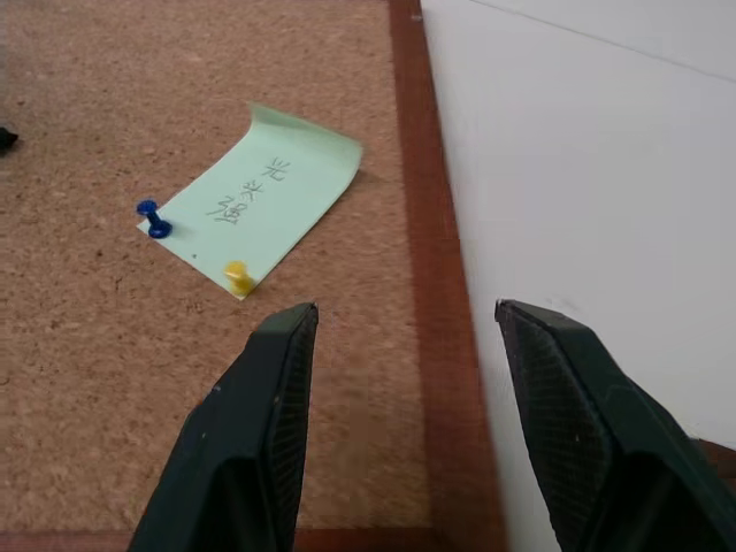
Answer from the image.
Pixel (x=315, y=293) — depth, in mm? 149 mm.
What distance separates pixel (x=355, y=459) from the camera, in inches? 4.7 in.
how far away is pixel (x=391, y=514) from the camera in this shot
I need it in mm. 113 mm.
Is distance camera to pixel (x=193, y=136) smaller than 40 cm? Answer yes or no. Yes.
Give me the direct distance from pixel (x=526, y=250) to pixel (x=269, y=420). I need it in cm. 13.7 cm.
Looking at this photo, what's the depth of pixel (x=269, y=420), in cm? 6.4 cm.
